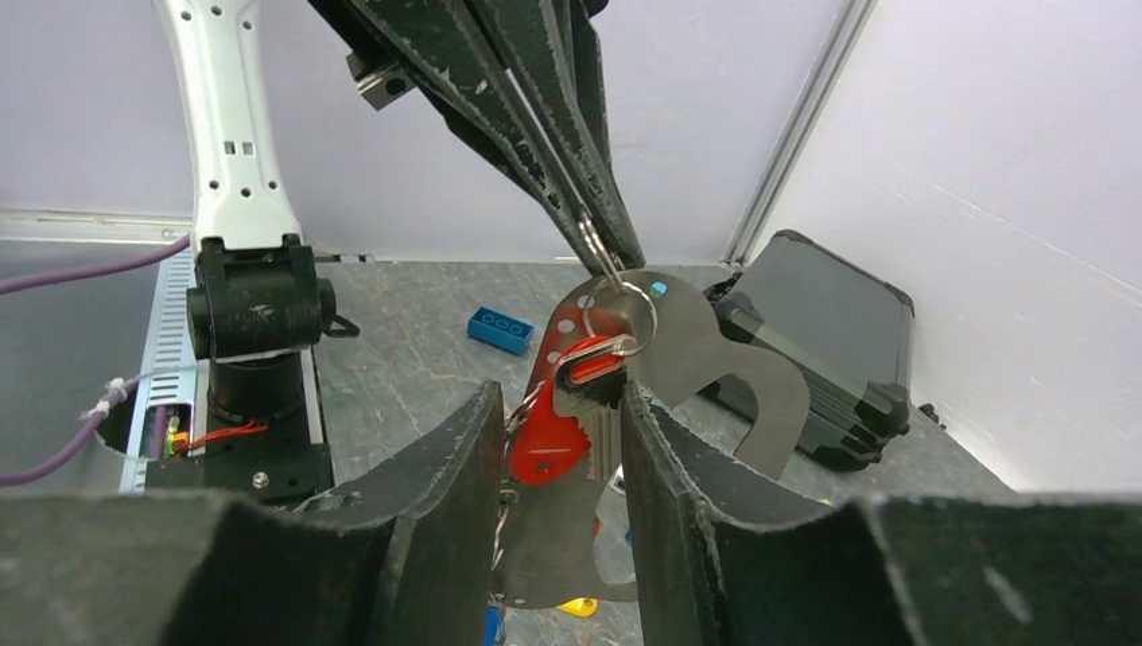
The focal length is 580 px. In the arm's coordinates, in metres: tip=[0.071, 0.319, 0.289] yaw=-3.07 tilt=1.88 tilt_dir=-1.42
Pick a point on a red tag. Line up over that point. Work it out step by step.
Red tag: at (552, 444)
Spot straight below the gripper: (561, 390)
Gap right in the picture ≈ 0.001 m
Gap up in the picture ≈ -0.008 m
Picture right, in the arm's axes = (cos(yaw), sin(yaw)) = (cos(-3.07), sin(-3.07)) = (-0.997, -0.072)
Picture up, in the arm's axes = (-sin(yaw), cos(yaw)) = (0.072, -0.997)
Move = gap right · picture right + gap up · picture up = 0.001 · (-0.997, -0.072) + (-0.008) · (0.072, -0.997) = (-0.002, 0.008) m
New position = tip + move = (0.071, 0.319) + (-0.002, 0.008) = (0.069, 0.327) m
Distance to move = √((-0.002)² + 0.008²) = 0.008 m
Lined up before moving (within 0.02 m)? 0.008 < 0.02, so yes
